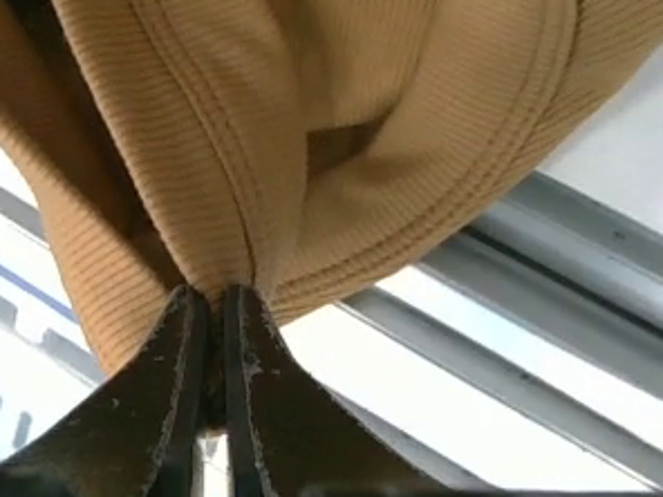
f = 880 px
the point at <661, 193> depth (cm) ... 16
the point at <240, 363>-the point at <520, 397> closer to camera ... point at <240, 363>
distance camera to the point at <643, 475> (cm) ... 19
